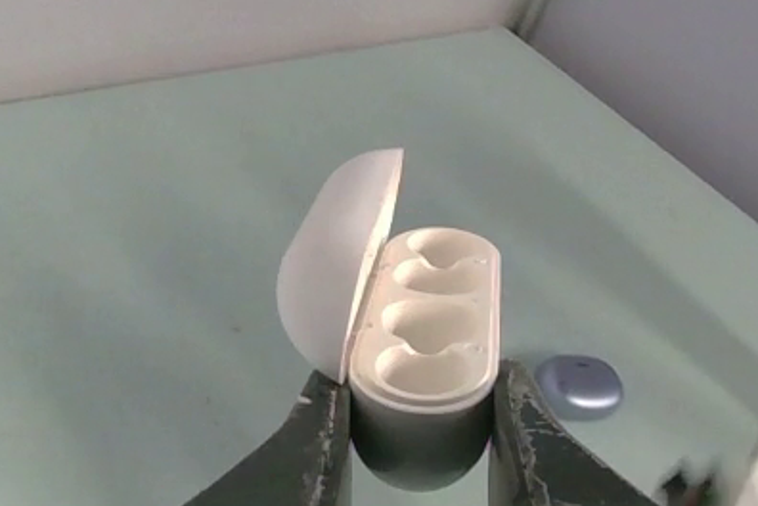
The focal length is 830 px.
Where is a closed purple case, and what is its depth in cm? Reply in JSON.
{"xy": [579, 384], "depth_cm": 55.2}
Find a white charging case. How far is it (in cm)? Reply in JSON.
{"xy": [433, 317], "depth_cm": 13.7}
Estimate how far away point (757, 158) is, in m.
0.914
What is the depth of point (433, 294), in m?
0.138
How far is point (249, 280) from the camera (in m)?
0.546
